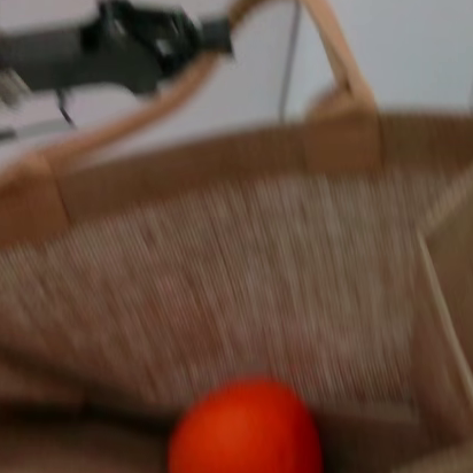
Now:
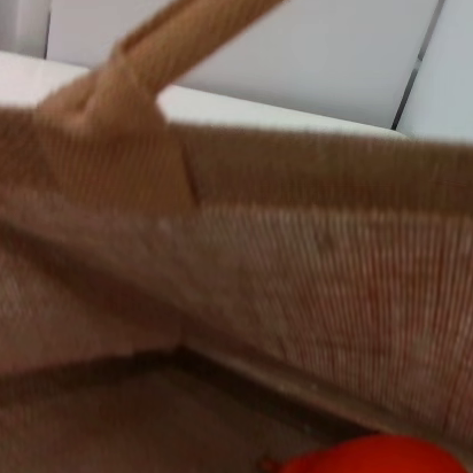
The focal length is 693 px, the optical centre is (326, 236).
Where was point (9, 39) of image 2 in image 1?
out of view
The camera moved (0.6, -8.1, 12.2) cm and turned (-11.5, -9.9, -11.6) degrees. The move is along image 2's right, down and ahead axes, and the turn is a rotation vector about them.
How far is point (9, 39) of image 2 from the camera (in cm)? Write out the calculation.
In image 1: out of view, so can't triangulate
Estimated depth ≈ 68.5 cm
